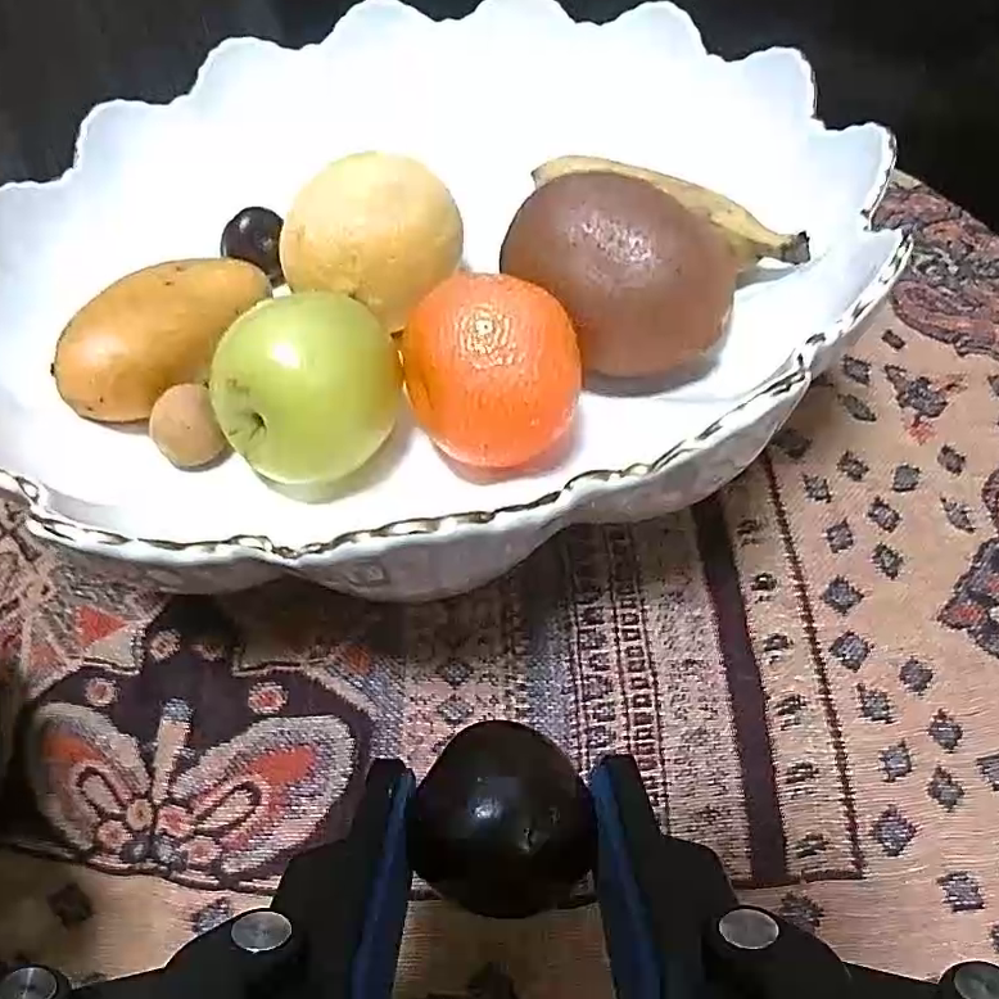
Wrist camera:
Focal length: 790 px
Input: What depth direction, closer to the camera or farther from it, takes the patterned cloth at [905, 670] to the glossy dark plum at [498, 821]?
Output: Closer.
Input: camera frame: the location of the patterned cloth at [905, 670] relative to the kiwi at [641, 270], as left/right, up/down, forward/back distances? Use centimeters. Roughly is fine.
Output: Right 6 cm; down 10 cm; back 1 cm.
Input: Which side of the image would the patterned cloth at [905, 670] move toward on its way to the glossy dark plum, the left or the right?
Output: Left.
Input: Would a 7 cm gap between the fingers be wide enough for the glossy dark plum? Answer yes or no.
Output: Yes.
